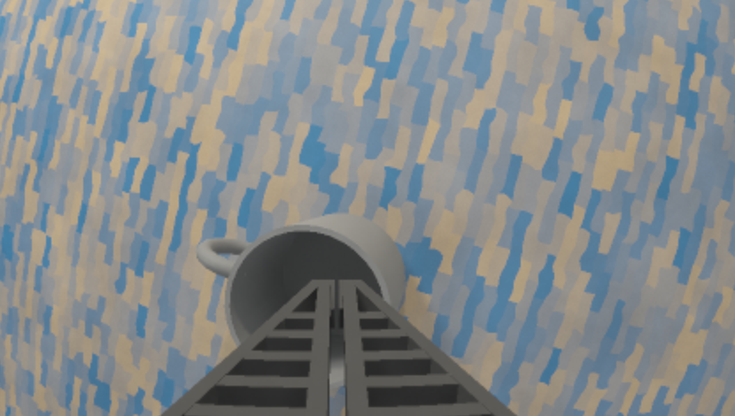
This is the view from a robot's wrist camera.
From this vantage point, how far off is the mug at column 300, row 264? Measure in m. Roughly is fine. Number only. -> 0.34
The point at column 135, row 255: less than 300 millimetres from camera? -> No
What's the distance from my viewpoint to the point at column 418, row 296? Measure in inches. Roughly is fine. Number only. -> 13
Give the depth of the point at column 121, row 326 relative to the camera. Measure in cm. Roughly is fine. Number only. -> 37
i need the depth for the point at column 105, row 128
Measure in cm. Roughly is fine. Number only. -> 36
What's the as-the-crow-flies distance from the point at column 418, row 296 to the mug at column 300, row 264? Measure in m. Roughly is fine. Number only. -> 0.08
